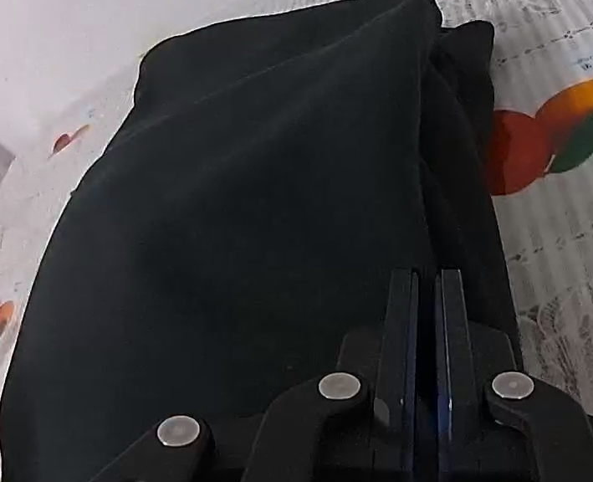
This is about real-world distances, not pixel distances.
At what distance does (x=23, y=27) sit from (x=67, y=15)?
0.089 metres

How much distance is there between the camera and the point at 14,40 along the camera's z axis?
62.5 cm

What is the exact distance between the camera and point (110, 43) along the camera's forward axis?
602mm

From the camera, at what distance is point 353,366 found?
0.297 ft

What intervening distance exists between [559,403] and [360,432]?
31 mm

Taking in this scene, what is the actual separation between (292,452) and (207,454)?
0.014 metres

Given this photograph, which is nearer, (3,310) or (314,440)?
(314,440)

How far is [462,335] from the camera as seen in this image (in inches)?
3.61

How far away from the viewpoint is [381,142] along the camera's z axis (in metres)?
0.169

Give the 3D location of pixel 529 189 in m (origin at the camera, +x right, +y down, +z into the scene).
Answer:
(0.097, -0.020, 0.200)

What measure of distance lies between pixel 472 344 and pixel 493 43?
232mm

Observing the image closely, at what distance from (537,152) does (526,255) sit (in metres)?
0.053

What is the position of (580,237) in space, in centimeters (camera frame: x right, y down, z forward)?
(10.6, 0.1, 17.5)

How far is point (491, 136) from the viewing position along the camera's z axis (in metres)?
0.228

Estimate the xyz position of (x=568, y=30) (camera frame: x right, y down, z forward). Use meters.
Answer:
(0.144, -0.112, 0.234)

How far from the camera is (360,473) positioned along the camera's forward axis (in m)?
0.071

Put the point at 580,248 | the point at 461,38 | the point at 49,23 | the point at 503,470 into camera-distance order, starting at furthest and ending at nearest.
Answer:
the point at 49,23 > the point at 461,38 > the point at 580,248 > the point at 503,470

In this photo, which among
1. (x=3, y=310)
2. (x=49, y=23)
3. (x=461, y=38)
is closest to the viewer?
(x=461, y=38)

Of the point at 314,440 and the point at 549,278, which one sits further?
the point at 549,278

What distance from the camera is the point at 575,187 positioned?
7.34 inches

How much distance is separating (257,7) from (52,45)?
331 millimetres

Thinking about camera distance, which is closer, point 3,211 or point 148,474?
point 148,474

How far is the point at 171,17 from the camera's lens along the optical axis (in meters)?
0.559
